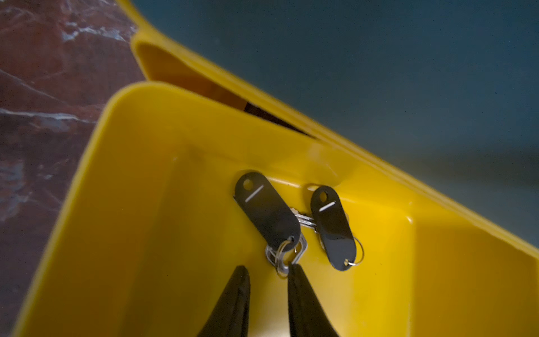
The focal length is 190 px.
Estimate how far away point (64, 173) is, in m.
0.09
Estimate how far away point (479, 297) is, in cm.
10.4
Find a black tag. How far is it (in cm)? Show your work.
Position in the image: (266, 209)
Endpoints: (252, 223), (283, 200)
Size in the image = √((283 - 252)² + (223 - 200)²) = 39 px
Real size ≈ 2.1 cm
Depth = focal length × real size / size in the image = 190 × 2.1 / 39 = 10.2 cm
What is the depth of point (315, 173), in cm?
10.8
